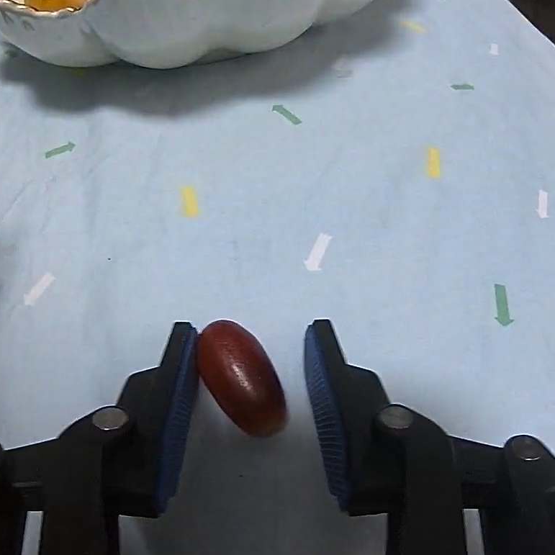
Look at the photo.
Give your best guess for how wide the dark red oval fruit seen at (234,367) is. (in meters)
0.017 meters

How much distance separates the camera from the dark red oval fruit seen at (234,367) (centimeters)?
11.0 centimeters

